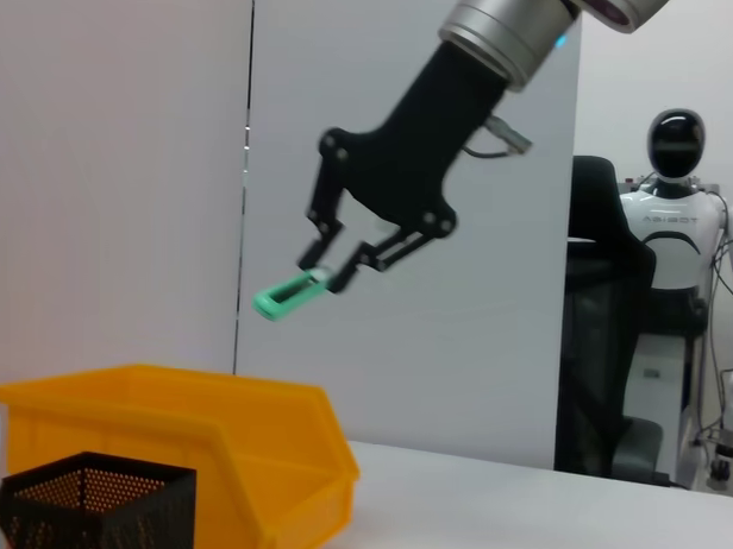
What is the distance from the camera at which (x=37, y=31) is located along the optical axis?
59.7 cm

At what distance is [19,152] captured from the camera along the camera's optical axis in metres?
0.588

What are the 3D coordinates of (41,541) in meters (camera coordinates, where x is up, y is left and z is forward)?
(-0.113, 0.137, 0.307)

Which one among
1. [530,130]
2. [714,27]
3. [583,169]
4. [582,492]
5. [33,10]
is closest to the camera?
[33,10]

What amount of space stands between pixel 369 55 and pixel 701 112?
2002 millimetres

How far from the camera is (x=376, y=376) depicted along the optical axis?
0.875 m

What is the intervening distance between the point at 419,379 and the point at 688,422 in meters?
1.825

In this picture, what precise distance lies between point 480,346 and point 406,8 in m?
0.406

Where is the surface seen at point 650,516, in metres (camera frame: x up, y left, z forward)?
(-0.220, -0.257, 0.665)

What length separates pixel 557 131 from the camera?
0.817 metres

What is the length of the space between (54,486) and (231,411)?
0.680 ft

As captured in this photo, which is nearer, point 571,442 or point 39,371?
point 39,371

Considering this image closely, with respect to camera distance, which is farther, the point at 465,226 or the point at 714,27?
the point at 714,27

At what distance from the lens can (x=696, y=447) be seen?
2318mm

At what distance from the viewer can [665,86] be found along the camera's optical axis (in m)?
2.530

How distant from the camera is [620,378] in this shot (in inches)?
59.14

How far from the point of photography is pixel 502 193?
2.729 feet

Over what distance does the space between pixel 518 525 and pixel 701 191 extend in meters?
1.910

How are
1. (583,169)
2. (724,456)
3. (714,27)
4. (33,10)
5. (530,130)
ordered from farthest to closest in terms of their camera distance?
(714,27)
(724,456)
(583,169)
(530,130)
(33,10)

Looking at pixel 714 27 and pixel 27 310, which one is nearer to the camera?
pixel 27 310

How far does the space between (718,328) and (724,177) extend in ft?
1.731

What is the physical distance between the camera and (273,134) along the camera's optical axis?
0.905 meters

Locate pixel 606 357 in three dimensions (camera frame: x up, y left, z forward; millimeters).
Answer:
(-174, -503, 1539)
